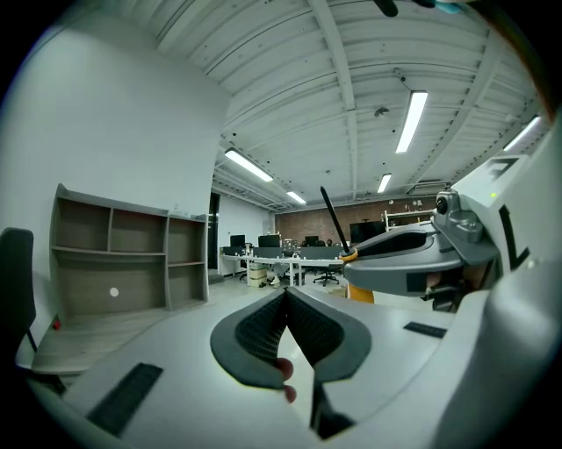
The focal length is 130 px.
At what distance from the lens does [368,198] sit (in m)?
4.404

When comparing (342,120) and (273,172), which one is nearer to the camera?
(342,120)

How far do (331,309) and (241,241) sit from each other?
3636mm

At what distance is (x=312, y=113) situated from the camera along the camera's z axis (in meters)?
1.531

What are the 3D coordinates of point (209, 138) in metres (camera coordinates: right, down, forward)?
(-0.649, -0.764, 0.988)

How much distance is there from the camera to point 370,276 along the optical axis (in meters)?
0.095

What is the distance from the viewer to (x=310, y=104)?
4.547 feet

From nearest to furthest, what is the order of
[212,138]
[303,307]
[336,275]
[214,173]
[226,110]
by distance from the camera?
[303,307]
[212,138]
[226,110]
[214,173]
[336,275]

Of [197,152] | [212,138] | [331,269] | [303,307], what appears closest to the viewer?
[303,307]

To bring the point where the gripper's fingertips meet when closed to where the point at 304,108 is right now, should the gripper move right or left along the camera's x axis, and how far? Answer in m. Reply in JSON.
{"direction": "right", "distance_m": 0.297}

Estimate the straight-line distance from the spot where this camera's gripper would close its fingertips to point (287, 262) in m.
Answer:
2.658

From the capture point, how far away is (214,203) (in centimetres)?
381.0

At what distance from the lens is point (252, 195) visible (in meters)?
4.633

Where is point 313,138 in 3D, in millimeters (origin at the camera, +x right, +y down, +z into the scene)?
(569, -1502, 2079)

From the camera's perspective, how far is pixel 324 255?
2.389 metres

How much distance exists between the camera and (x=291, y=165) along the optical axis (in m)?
2.926

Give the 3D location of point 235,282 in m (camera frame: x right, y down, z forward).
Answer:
(-1.258, 1.627, 3.358)

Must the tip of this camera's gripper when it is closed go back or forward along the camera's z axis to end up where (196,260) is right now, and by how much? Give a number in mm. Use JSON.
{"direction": "forward", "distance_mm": 735}

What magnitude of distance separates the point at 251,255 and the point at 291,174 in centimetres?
234.0

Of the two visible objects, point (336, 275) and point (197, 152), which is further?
point (336, 275)

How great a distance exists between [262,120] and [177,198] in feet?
5.514

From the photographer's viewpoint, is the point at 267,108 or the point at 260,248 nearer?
the point at 267,108

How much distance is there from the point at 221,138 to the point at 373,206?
5.069 metres

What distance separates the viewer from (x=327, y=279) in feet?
11.306

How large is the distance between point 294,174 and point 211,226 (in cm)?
282.3

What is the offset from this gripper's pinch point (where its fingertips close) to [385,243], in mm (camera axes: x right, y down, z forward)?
(110, -31, 17)

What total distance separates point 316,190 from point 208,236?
3.781m
